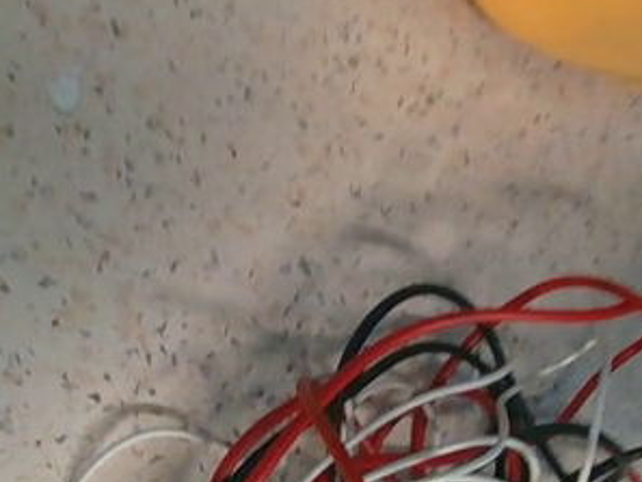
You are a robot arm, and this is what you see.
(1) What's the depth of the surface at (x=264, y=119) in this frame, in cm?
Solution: 20.9 cm
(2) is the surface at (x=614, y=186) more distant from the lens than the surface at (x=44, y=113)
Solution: yes
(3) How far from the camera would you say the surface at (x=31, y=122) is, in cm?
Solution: 17.2 cm
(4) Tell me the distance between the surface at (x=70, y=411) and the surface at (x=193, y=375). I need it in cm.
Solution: 3.0 cm
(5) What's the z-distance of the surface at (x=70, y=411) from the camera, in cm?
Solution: 17.2 cm
